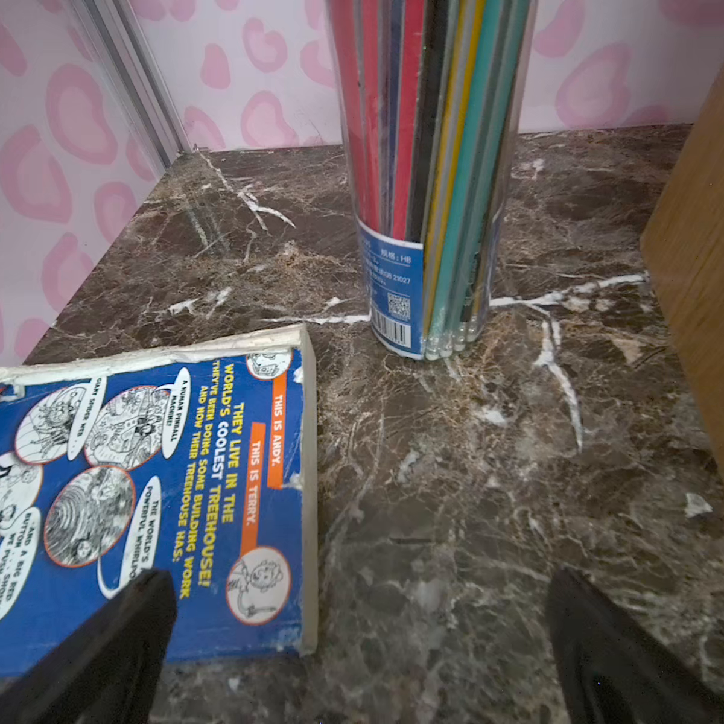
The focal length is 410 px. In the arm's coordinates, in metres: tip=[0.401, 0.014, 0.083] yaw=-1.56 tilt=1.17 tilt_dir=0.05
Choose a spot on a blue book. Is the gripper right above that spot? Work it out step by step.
Blue book: at (79, 473)
Spot straight below the gripper: (377, 639)
Error right in the image ≈ -0.125 m
Error up in the image ≈ 0.056 m
Image right, in the arm's axes = (cos(yaw), sin(yaw)) = (cos(-1.56), sin(-1.56)) = (0.011, -1.000)
Image up, in the arm's axes = (-sin(yaw), cos(yaw)) = (1.000, 0.011)
Move = error right × image right + error up × image up = -0.125 × (0.011, -1.000) + 0.056 × (1.000, 0.011) = (0.055, 0.126) m
New position = tip + move = (0.401, 0.014) + (0.055, 0.126) = (0.456, 0.140) m
Distance to move = √(0.055² + 0.126²) = 0.137 m
Lined up (within 0.02 m)? 0.137 ≥ 0.02, so no
